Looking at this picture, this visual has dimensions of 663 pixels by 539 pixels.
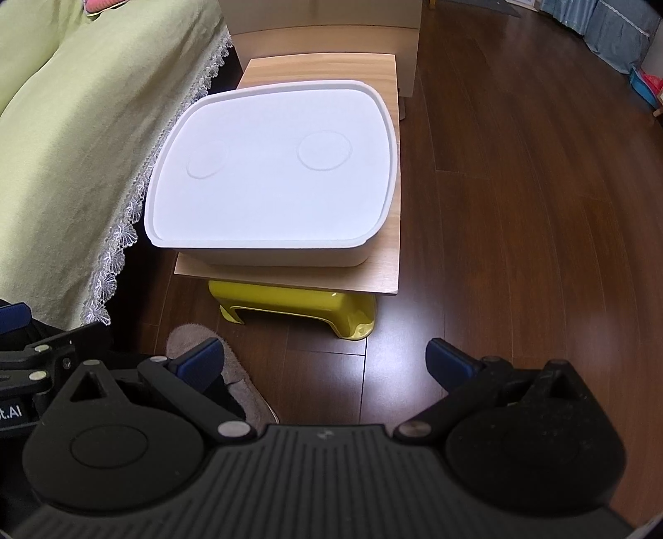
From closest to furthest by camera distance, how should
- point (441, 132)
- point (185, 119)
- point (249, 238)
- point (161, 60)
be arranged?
point (249, 238) → point (185, 119) → point (161, 60) → point (441, 132)

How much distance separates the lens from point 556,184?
0.614 metres

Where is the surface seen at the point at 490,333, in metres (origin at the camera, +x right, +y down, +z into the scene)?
(0.315, 0.127, 0.509)

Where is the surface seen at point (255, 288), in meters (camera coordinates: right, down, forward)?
(-0.094, 0.032, 0.419)

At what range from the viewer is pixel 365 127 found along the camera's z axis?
1.066ft

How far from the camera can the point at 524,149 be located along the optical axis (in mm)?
662

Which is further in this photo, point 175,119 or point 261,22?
point 175,119

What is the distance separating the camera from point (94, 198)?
0.393 meters

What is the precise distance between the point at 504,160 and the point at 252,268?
0.666 m

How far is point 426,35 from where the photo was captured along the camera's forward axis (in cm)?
91.8

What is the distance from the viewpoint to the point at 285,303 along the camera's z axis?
1.381 feet

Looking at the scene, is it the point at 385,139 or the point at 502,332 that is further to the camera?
the point at 502,332

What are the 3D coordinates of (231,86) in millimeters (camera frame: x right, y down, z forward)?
(-297, -575, 840)

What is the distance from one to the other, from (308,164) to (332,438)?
298 millimetres

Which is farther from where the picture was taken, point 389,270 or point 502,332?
point 502,332

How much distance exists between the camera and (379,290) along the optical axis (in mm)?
376

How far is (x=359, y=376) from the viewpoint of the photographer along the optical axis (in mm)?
511

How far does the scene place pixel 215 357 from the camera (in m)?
0.118

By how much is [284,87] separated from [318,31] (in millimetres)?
279

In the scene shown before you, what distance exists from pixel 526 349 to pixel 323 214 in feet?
1.598

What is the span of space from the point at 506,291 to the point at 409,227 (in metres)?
0.240

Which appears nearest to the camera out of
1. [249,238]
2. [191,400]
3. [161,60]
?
[191,400]

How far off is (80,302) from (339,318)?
1.379 ft
